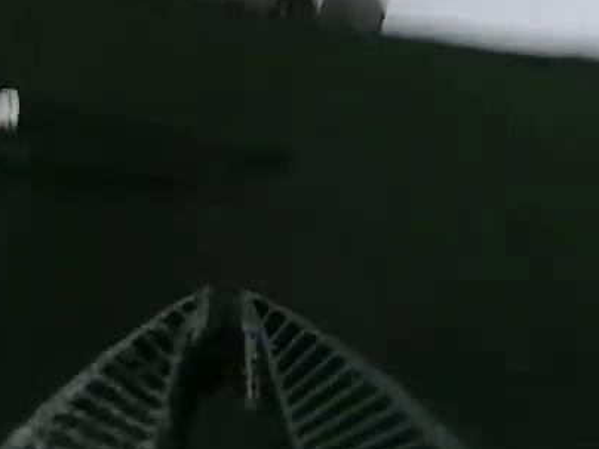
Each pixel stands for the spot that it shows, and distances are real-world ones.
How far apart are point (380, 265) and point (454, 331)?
3.9 centimetres

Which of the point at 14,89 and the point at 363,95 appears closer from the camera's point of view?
the point at 14,89

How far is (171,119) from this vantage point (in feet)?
1.025

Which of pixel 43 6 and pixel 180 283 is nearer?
pixel 180 283

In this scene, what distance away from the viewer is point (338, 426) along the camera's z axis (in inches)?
3.70

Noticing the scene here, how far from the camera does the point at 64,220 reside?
0.882 feet

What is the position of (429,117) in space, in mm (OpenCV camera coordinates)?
(67, -55, 348)

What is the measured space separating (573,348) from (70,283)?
202mm

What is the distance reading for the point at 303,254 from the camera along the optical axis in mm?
285

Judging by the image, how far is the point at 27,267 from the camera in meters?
0.254

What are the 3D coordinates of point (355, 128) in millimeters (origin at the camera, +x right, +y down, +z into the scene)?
(28, -48, 332)

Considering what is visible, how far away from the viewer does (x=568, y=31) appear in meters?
0.742

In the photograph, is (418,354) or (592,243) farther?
(592,243)

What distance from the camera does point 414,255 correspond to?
0.960ft

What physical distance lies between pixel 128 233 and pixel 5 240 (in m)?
0.046

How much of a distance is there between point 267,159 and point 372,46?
4.30 inches

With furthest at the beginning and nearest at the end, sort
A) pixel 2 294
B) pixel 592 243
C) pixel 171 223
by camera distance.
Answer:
pixel 592 243 > pixel 171 223 > pixel 2 294

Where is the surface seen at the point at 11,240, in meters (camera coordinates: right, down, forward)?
(-0.111, 0.006, 0.259)

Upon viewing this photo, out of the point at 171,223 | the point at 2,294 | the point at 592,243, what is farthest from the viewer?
the point at 592,243

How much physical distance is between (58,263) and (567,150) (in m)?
0.258

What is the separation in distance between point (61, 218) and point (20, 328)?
0.049 meters

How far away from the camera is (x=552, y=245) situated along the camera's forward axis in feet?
1.030

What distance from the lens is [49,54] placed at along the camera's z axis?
32.2 centimetres
